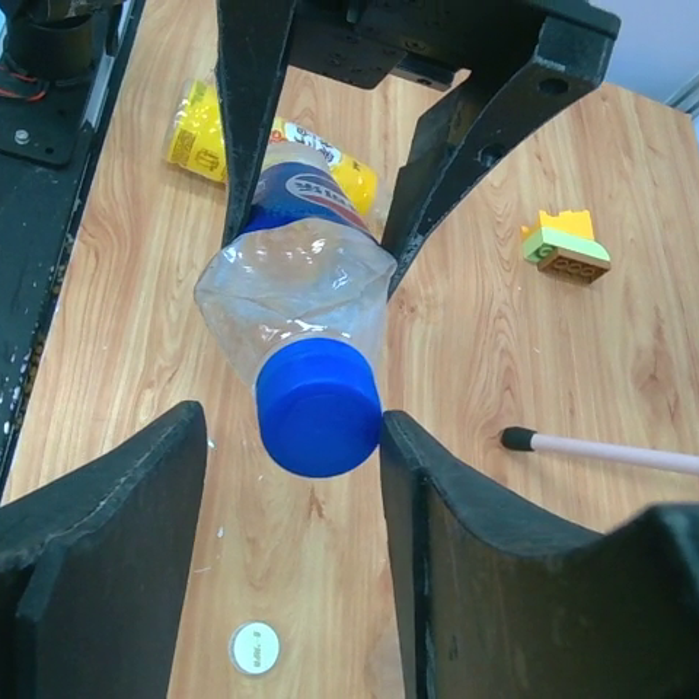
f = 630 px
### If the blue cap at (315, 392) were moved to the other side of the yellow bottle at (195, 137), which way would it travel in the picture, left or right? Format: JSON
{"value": "left"}

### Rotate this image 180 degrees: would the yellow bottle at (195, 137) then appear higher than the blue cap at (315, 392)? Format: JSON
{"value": "no"}

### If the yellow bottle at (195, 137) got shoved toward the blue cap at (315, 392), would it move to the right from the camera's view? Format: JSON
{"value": "yes"}

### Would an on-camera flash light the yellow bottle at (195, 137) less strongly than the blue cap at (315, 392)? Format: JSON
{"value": "yes"}

